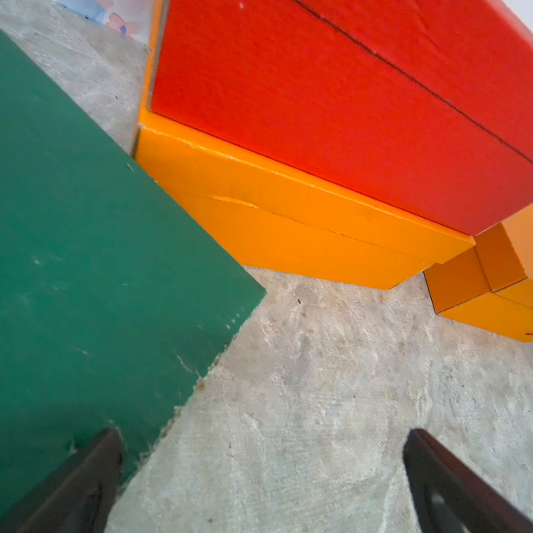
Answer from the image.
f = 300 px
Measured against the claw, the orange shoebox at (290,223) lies right.
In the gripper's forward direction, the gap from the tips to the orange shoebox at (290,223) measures 18 centimeters.
